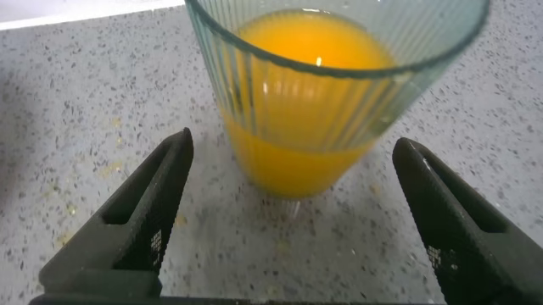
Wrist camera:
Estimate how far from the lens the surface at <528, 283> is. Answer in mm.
62 millimeters
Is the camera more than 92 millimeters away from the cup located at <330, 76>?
no
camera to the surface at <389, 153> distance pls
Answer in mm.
172 millimeters
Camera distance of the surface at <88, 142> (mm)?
166 millimeters
